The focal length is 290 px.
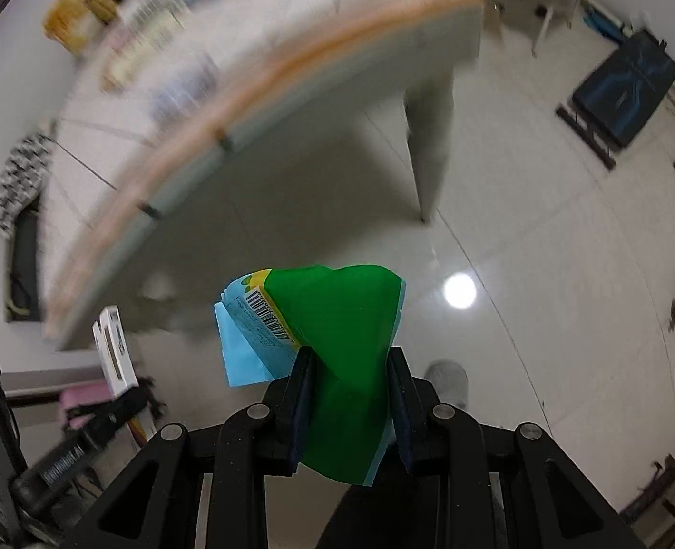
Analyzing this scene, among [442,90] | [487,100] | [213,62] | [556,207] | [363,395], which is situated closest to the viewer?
[363,395]

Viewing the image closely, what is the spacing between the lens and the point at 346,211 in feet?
3.009

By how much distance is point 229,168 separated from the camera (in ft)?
0.750

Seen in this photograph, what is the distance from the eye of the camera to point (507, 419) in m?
0.701

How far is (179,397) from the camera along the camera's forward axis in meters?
1.062

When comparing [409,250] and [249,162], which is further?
[409,250]

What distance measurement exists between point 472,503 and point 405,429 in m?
0.035

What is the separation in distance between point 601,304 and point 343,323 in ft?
3.258

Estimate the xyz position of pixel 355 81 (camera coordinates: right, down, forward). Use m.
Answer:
(0.013, -0.155, 0.200)

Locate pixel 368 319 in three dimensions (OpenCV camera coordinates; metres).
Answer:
(0.012, 0.018, 0.116)

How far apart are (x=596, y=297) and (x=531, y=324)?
10.43 inches

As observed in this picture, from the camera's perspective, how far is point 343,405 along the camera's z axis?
11.0 centimetres

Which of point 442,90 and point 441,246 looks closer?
point 442,90

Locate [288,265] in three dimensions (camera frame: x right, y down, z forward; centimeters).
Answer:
(-16.0, -3.0, 95.3)

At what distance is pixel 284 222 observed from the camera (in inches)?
38.48

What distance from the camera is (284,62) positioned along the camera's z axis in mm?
183

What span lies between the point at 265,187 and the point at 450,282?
0.713 meters

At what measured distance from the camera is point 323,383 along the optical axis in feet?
0.373

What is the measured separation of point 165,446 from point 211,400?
1135 millimetres

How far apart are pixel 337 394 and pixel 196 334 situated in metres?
1.115

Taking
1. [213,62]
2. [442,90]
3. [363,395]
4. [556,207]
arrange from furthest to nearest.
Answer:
[556,207] → [442,90] → [213,62] → [363,395]

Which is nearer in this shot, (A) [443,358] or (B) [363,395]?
(B) [363,395]

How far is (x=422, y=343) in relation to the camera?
2.638 feet
